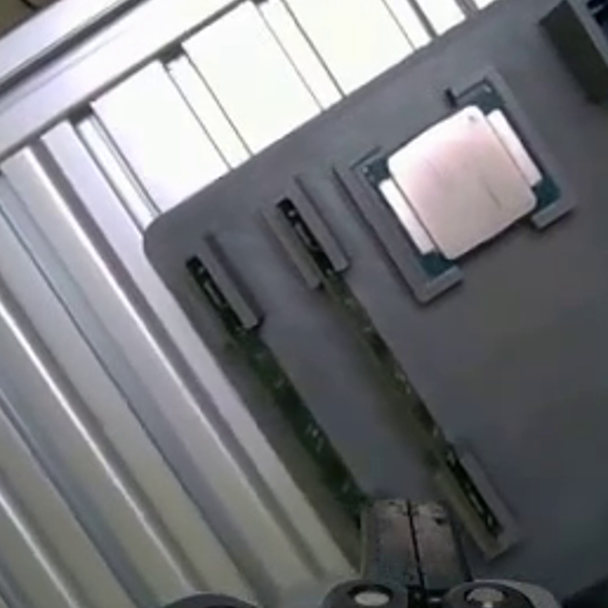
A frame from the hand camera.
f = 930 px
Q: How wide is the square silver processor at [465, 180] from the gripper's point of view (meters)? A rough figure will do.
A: Roughly 0.05 m.
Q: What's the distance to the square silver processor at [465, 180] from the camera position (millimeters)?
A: 314 mm from the camera.
